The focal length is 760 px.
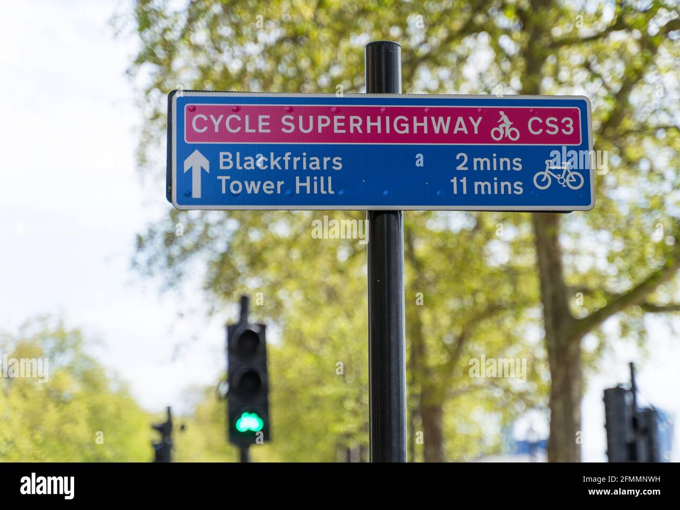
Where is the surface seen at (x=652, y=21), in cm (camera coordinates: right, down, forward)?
(427, -320, 1044)

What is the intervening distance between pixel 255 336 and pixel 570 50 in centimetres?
816

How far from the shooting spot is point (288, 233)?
15.1 m

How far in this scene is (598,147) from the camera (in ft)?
39.3

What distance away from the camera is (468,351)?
56.5 ft

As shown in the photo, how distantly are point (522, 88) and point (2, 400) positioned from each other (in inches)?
359

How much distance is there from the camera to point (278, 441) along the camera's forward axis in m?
31.8

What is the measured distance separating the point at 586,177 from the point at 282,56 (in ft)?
34.1

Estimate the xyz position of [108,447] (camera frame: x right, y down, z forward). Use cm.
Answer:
(-570, 473, 1881)

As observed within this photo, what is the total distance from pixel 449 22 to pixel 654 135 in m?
3.77

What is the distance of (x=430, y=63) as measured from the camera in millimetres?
13437

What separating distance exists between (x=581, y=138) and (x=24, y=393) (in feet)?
37.5

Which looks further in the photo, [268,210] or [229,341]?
[229,341]

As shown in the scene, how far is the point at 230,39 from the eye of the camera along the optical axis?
1260 cm

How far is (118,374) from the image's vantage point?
787 inches

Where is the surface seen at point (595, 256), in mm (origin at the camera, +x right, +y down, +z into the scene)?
(4796, 25, 14342)

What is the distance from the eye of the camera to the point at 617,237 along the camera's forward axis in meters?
12.9

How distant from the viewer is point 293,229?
15.1 m

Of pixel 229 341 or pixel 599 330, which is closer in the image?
pixel 229 341

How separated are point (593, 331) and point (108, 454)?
11.9 metres
